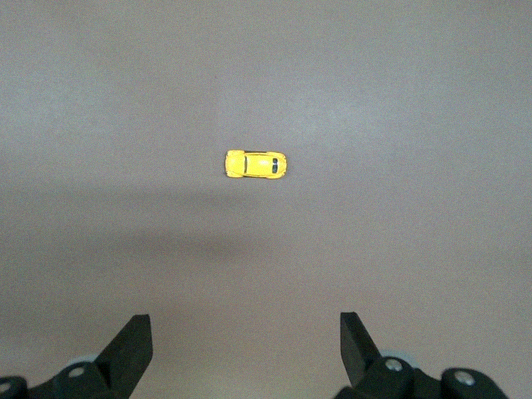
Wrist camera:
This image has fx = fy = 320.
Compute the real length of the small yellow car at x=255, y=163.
The span of the small yellow car at x=255, y=163 along its longest direction is 4.2 inches.
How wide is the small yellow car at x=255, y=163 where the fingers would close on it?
To grasp the small yellow car at x=255, y=163, the gripper must open about 1.6 inches.
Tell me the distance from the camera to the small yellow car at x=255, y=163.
The distance between the lens and the small yellow car at x=255, y=163 is 21.1 inches.
